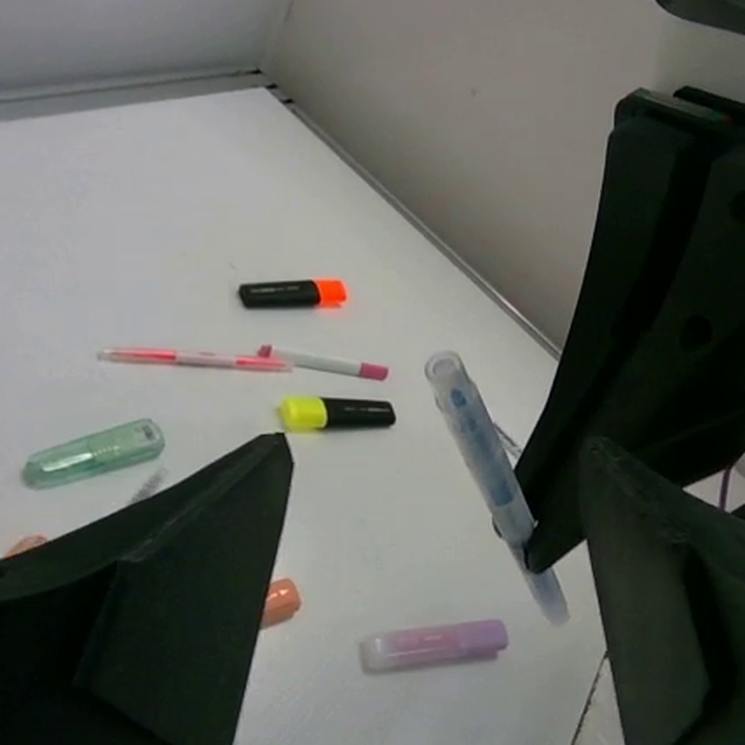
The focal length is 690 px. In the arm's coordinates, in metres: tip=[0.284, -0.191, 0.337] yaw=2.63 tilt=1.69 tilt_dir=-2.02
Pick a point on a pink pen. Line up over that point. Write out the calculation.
Pink pen: at (477, 639)
Where the gripper would land: (427, 450)
Error right in the image: about 0.205 m
Error up in the image: about 0.143 m (measured parallel to the ground, though from here the point appears below the landing spot)
Image right, in the arm's axes = (cos(yaw), sin(yaw)) = (cos(2.63), sin(2.63)) = (-0.872, 0.490)
Image up, in the arm's axes = (-sin(yaw), cos(yaw)) = (-0.490, -0.872)
Move = error right * image right + error up * image up = 0.205 * (-0.872, 0.490) + 0.143 * (-0.490, -0.872) = (-0.249, -0.024) m
New position = tip + move = (0.284, -0.191) + (-0.249, -0.024) = (0.035, -0.215) m
Length of the move = sqrt((-0.249)^2 + (-0.024)^2) = 0.250 m
Already lined up (within 0.02 m)? 0.250 >= 0.02, so no
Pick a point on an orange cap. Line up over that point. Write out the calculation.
Orange cap: at (283, 599)
Where the gripper would land: (427, 450)
Error right in the image: about 0.053 m (measured parallel to the ground, though from here the point appears left of the landing spot)
Error up in the image: about 0.131 m (measured parallel to the ground, though from here the point appears below the landing spot)
Image right, in the arm's axes = (cos(yaw), sin(yaw)) = (cos(2.63), sin(2.63)) = (-0.872, 0.490)
Image up, in the arm's axes = (-sin(yaw), cos(yaw)) = (-0.490, -0.872)
Move = error right * image right + error up * image up = 0.053 * (-0.872, 0.490) + 0.131 * (-0.490, -0.872) = (-0.110, -0.088) m
New position = tip + move = (0.284, -0.191) + (-0.110, -0.088) = (0.174, -0.279) m
Length of the move = sqrt((-0.110)^2 + (-0.088)^2) = 0.141 m
Already lined up (within 0.02 m)? 0.141 >= 0.02, so no
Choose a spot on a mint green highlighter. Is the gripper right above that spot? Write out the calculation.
Mint green highlighter: at (128, 444)
Where the gripper would land: (427, 450)
Error right in the image: about -0.073 m
Error up in the image: about 0.206 m
Image right, in the arm's axes = (cos(yaw), sin(yaw)) = (cos(2.63), sin(2.63)) = (-0.872, 0.490)
Image up, in the arm's axes = (-sin(yaw), cos(yaw)) = (-0.490, -0.872)
Move = error right * image right + error up * image up = -0.073 * (-0.872, 0.490) + 0.206 * (-0.490, -0.872) = (-0.037, -0.215) m
New position = tip + move = (0.284, -0.191) + (-0.037, -0.215) = (0.247, -0.406) m
Length of the move = sqrt((-0.037)^2 + (-0.215)^2) = 0.218 m
Lined up (within 0.02 m)? 0.218 >= 0.02, so no
